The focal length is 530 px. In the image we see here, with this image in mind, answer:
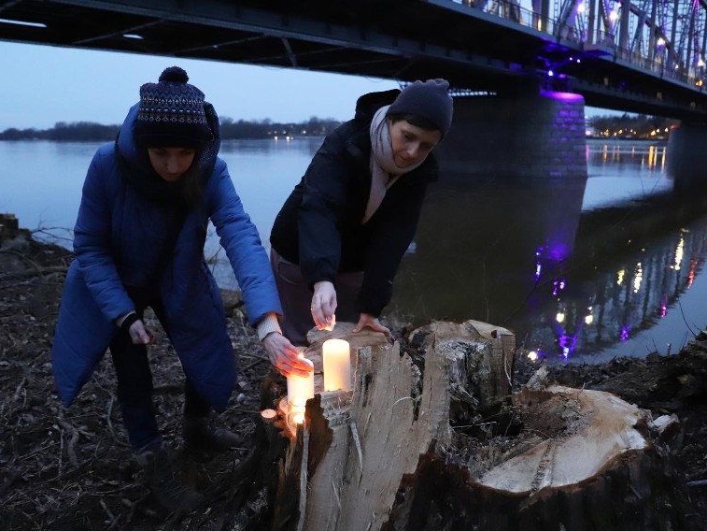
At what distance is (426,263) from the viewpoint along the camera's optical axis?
1146cm

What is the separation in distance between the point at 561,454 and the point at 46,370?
150 inches

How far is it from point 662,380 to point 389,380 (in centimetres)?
217

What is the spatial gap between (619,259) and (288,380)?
37.4 ft

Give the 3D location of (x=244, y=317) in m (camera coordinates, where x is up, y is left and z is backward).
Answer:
(-0.57, 1.21, -5.89)

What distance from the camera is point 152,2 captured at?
11.7 m

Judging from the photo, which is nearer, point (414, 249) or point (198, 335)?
point (198, 335)

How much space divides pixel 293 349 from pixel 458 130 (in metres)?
29.8

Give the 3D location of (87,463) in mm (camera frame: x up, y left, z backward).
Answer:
(-1141, 1536, -3103)

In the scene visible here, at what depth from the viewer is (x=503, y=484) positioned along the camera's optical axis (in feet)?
5.54

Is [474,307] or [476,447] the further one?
[474,307]

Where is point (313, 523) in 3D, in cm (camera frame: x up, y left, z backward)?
(-92, 14, -188)

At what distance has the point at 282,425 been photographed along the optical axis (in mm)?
2065

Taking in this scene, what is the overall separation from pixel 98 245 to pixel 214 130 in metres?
0.72

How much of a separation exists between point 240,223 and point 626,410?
1.80m

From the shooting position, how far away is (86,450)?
326cm

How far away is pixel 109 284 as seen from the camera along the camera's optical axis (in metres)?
2.32

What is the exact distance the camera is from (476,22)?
1765 cm

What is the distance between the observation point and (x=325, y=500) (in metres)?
1.87

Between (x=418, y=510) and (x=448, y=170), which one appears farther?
(x=448, y=170)

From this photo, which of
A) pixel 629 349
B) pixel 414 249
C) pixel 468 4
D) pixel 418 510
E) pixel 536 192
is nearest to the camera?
pixel 418 510

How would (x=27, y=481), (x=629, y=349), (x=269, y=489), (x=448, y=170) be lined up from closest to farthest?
(x=269, y=489) < (x=27, y=481) < (x=629, y=349) < (x=448, y=170)

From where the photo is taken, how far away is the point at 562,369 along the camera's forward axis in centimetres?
473
